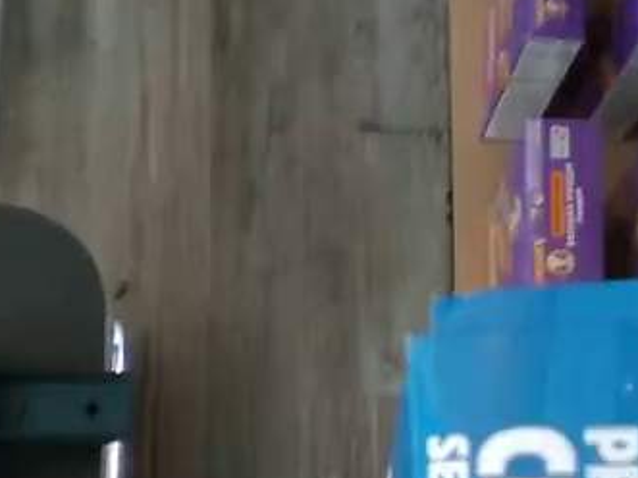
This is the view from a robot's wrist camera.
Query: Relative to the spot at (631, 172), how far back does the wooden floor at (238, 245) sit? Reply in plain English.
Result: Depth-wise, the wooden floor at (238, 245) exceeds the spot at (631, 172) by 0.188 metres.
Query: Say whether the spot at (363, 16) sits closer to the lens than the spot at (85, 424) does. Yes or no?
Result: No.
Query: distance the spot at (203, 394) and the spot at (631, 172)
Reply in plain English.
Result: The real-world distance between the spot at (203, 394) and the spot at (631, 172) is approximately 0.430 metres.
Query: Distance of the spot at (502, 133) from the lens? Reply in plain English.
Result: The spot at (502, 133) sits 1.051 metres from the camera.
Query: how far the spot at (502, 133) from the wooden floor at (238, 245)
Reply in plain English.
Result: Taking depth into account, the spot at (502, 133) and the wooden floor at (238, 245) are 0.269 metres apart.
